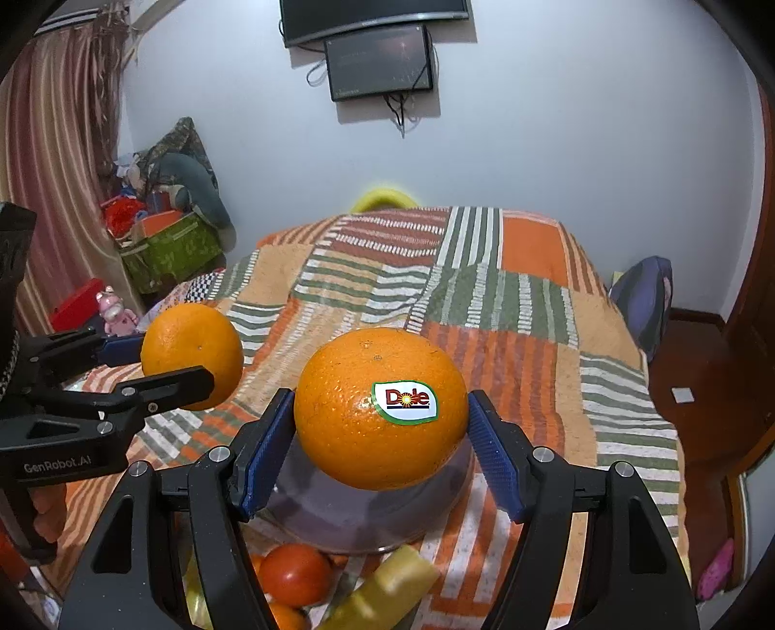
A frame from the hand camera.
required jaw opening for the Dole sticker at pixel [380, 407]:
1.4cm
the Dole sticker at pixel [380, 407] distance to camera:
8.8cm
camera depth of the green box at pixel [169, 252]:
117.2cm
